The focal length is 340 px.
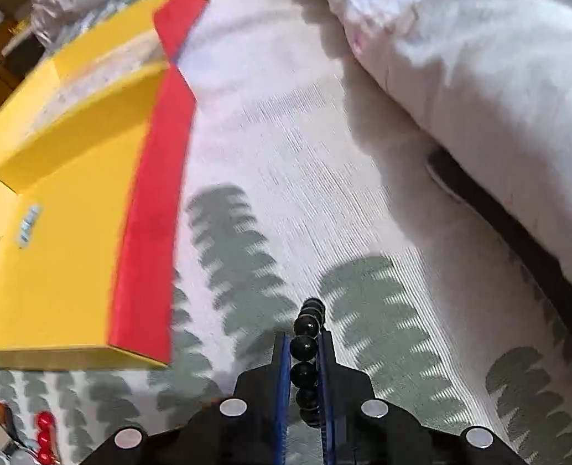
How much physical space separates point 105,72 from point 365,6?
0.31 meters

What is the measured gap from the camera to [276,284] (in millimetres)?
209

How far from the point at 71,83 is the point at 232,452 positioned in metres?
0.54

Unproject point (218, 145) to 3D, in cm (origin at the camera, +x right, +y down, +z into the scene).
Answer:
(-5.7, -7.4, 28.1)

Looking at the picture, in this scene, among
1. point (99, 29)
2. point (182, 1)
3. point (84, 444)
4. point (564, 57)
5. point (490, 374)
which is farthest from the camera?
point (99, 29)

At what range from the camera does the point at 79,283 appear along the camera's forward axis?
0.814ft

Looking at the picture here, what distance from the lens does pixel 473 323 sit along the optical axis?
17.7 cm

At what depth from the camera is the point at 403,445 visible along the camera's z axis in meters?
0.06

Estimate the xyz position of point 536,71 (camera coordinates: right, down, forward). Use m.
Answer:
(0.126, -0.086, 0.127)

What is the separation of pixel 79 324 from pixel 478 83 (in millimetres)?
316

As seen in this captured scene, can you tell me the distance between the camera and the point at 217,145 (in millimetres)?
282

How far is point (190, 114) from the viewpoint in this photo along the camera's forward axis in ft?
0.98

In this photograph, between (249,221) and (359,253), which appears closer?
(359,253)

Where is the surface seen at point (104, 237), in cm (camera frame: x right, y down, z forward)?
(-15.4, 0.2, 26.2)

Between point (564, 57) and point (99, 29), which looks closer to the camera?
point (564, 57)

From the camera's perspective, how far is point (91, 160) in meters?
0.33

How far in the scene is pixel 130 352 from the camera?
163mm

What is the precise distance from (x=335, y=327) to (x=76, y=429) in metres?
0.23

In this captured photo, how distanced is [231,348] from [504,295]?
174mm

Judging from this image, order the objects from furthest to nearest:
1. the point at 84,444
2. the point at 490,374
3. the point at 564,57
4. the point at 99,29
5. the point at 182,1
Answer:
the point at 99,29
the point at 182,1
the point at 84,444
the point at 490,374
the point at 564,57

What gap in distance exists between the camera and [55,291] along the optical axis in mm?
256

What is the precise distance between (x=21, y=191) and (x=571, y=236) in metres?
0.58

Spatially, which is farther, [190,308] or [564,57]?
[190,308]
